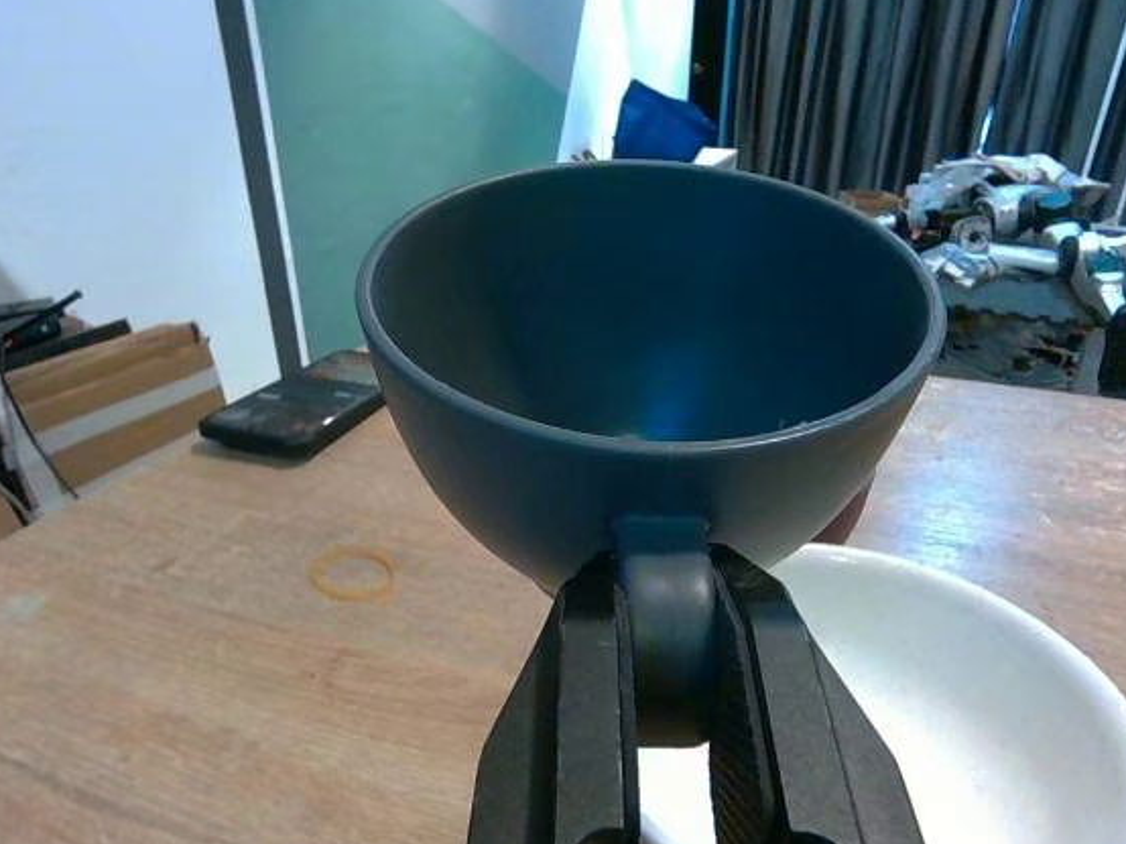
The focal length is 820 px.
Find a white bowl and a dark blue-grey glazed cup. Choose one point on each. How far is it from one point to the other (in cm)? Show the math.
White bowl: at (1033, 771), depth ~ 23.2 cm
Dark blue-grey glazed cup: at (608, 340), depth ~ 18.0 cm
Difference in the image plane ~ 17.1 cm
Depth difference = 23.2 - 18.0 = 5.2 cm
Total distance = sqrt(difference in the image plane**2 + depth difference**2) = sqrt(17.1**2 + 5.2**2) = 17.9 cm
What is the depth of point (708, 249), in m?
0.168
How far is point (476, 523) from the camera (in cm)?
12.3
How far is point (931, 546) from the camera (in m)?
0.372
